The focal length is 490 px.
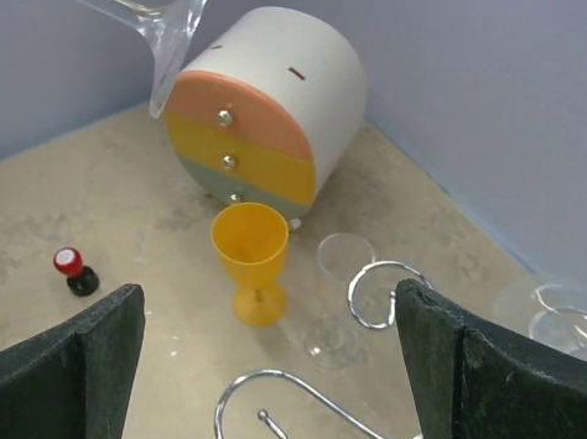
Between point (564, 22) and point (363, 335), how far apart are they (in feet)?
1.387

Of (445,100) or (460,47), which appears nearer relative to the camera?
(460,47)

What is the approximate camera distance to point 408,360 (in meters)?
0.139

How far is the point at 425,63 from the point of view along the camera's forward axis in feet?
2.367

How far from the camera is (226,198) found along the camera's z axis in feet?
2.373

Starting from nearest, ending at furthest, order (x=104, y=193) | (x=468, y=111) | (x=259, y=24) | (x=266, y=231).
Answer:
(x=266, y=231)
(x=259, y=24)
(x=468, y=111)
(x=104, y=193)

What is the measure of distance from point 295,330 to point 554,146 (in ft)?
1.285

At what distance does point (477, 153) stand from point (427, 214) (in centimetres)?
11.4

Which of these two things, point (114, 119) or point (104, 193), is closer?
point (104, 193)

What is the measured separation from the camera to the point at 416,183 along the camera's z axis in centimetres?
79.1

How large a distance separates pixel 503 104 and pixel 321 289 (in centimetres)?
33.9

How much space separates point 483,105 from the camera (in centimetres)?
66.3

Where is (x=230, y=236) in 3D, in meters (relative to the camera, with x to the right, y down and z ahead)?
(-0.074, 0.021, 0.572)

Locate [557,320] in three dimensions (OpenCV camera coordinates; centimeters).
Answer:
(15.1, 5.8, 27.9)

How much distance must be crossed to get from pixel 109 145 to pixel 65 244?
0.212 metres

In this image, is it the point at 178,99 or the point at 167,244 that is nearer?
the point at 178,99

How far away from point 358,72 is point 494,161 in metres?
0.227

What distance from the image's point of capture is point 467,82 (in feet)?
2.200

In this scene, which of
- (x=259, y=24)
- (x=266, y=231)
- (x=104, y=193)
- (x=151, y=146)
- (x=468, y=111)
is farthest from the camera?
(x=151, y=146)

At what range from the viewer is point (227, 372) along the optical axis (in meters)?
0.604

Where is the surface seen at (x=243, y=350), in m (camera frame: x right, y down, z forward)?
(-0.065, 0.170, 0.621)

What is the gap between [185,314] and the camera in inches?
25.68

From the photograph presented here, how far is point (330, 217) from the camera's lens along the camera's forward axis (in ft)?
2.465
